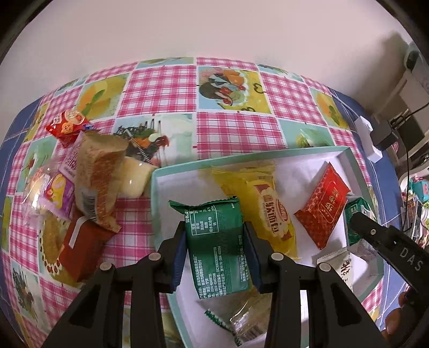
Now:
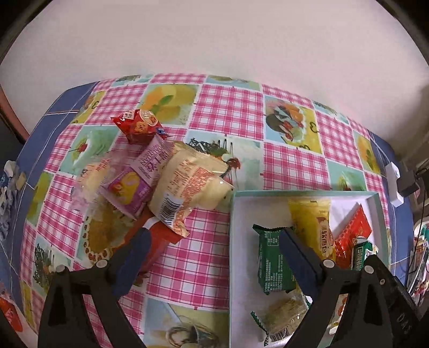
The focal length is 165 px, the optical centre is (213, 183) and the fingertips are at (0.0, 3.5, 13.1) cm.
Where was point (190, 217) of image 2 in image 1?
[120, 209]
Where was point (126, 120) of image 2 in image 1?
[56, 125]
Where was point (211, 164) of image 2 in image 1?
[113, 145]
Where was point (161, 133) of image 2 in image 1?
[89, 129]
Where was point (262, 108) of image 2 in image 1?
[194, 79]
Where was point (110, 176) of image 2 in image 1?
[45, 184]
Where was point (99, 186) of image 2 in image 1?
[38, 196]
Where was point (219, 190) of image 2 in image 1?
[140, 174]
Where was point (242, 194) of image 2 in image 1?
[162, 172]
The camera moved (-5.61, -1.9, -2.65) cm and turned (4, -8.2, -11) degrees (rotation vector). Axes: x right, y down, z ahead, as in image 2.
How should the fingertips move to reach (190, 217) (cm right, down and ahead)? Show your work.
In image 1: (120, 209)
Lens distortion: too large to triangulate
Depth by eye ≈ 20.1 cm
Right of the camera = (x − centre x) × depth ÷ focal length = (190 − 213) × 20.1 ÷ 165 = -2.8 cm
Down from the camera = (y − centre y) × depth ÷ focal length = (217 − 183) × 20.1 ÷ 165 = 4.1 cm
Offset = (right, down, depth) − fingertips = (-2.8, 4.1, 20.1) − (0.0, 3.5, 13.1) = (-2.8, 0.6, 7.0) cm
If I closed now, would that point be between the fingertips? no
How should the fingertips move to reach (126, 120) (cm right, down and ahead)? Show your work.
In image 1: (56, 125)
Lens distortion: too large to triangulate
Depth by eye ≈ 20.7 cm
Right of the camera ≈ -12.9 cm
Down from the camera ≈ -9.5 cm
Offset = (right, down, depth) − fingertips = (-12.9, -9.5, 20.7) − (0.0, 3.5, 13.1) = (-12.9, -13.0, 7.6) cm
If I closed now, would that point be between the fingertips? no
